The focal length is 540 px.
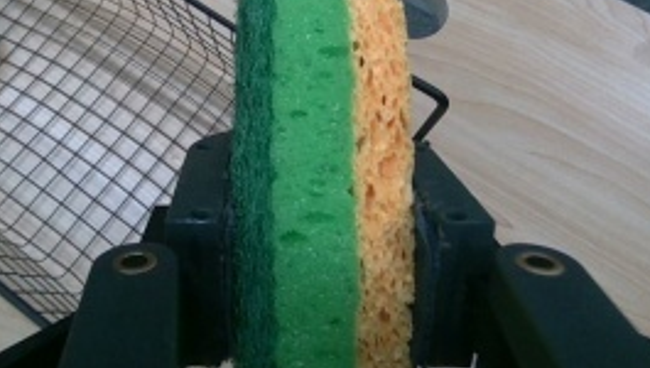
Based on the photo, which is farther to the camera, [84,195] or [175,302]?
[84,195]

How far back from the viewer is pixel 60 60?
0.300 meters

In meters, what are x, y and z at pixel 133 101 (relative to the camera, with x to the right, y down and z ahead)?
(-0.112, -0.048, 0.298)

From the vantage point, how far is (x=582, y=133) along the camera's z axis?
329mm

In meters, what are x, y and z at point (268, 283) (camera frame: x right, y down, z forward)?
(-0.008, 0.013, 0.073)

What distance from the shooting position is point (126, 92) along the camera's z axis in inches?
11.78

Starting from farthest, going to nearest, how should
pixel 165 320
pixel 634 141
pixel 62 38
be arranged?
pixel 634 141
pixel 62 38
pixel 165 320

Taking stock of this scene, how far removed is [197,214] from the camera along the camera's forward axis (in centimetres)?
7.7

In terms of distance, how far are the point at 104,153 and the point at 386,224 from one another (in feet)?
0.819

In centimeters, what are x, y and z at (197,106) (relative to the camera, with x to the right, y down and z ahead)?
(-7.4, -4.5, 30.2)

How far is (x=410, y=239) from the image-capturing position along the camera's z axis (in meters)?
0.079

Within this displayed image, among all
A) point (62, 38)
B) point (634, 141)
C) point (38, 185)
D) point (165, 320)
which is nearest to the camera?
point (165, 320)

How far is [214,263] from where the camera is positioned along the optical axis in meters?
0.077

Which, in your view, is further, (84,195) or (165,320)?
(84,195)

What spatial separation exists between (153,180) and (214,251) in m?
0.224

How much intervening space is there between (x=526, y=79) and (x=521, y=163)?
0.056 metres

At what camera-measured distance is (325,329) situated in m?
0.074

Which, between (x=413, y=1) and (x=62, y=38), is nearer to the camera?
(x=62, y=38)

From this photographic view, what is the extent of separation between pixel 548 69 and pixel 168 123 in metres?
0.233

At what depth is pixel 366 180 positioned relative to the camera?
7.6 centimetres

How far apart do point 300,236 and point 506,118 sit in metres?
0.279

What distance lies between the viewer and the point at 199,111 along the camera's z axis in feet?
0.989

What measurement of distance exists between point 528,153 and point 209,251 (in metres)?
0.278
